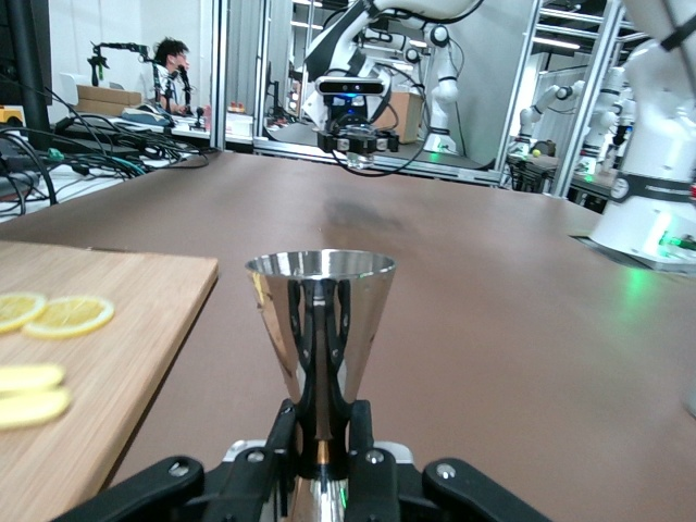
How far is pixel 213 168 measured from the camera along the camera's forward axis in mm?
1104

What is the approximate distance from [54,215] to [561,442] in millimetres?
655

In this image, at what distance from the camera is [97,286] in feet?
1.21

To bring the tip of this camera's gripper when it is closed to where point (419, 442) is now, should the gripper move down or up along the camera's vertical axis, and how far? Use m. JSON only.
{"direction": "down", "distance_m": 0.051}

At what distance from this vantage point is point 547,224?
99.5cm

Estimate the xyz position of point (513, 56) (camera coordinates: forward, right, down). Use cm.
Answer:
(204.3, 79.1, -102.4)

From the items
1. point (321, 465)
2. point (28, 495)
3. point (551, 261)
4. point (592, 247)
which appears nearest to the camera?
point (321, 465)

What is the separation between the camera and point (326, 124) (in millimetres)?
666

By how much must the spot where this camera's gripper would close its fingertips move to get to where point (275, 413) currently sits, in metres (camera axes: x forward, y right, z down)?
(0.112, -0.040, 0.035)

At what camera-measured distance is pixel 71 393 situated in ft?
0.80

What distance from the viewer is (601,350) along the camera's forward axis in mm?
424

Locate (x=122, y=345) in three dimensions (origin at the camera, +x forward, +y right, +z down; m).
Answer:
(0.293, -0.161, 0.056)

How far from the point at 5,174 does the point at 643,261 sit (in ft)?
3.55

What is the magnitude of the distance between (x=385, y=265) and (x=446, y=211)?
0.86 m

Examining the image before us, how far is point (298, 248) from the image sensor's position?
1.942ft

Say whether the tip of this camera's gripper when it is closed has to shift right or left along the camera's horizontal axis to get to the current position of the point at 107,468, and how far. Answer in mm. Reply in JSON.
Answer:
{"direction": "left", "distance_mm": 113}

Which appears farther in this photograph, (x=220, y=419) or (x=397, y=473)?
(x=220, y=419)

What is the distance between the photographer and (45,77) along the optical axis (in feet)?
3.33

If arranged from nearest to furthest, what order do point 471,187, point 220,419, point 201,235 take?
point 220,419 → point 201,235 → point 471,187

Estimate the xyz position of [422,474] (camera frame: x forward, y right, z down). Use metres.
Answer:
(0.117, 0.020, 0.058)

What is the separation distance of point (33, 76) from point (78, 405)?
90.9 cm

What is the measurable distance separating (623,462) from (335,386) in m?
0.26

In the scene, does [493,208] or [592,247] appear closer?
[592,247]

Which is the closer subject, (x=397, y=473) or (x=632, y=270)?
(x=397, y=473)

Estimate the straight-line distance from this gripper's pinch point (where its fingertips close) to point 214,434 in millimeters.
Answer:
120

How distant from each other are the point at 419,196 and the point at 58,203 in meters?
0.79

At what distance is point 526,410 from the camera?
0.32m
